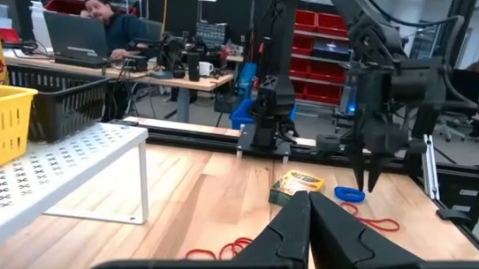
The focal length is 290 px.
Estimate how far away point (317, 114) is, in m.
3.913
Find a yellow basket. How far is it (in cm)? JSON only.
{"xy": [14, 96], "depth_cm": 22.0}
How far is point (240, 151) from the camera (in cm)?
66.0
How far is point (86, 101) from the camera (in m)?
0.307
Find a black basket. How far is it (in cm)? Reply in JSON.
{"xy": [67, 105], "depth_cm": 27.8}
